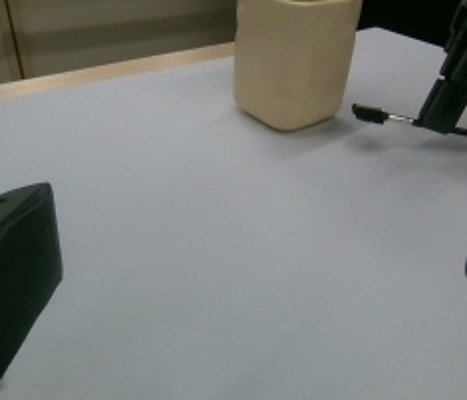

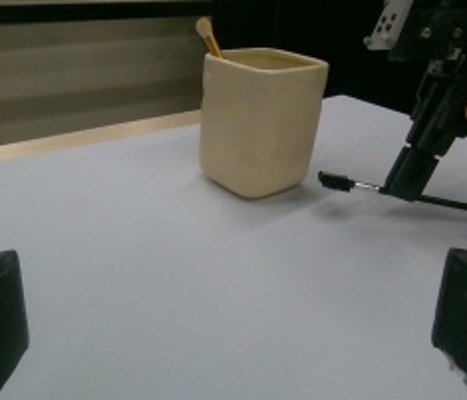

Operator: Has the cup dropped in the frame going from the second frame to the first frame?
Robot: No
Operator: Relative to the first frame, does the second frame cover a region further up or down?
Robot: Up
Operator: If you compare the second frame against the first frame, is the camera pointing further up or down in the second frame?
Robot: Up
